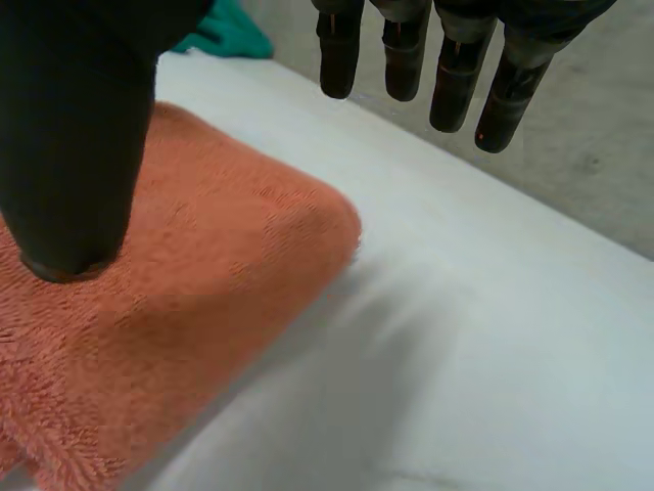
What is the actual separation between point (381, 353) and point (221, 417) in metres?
0.095

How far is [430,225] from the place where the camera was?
0.377 m

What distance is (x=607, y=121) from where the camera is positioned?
50.3 centimetres

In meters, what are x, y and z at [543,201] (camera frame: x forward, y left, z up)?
(0.572, -0.314, 0.059)

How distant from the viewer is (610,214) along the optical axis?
52.8 cm

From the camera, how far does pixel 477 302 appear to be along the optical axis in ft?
0.970

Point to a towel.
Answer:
(154, 308)

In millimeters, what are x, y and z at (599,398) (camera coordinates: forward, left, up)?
(250, -173, -98)

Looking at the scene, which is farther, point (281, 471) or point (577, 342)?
point (577, 342)

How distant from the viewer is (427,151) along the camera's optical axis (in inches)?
23.44

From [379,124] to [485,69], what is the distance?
0.169 meters

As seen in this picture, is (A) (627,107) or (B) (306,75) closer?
(A) (627,107)

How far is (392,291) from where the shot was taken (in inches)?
10.83

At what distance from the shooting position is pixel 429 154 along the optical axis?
0.589m

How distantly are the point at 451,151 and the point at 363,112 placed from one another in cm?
16.1

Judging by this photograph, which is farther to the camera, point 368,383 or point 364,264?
point 364,264

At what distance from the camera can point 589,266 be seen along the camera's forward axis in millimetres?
425

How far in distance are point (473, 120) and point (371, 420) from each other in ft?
1.736
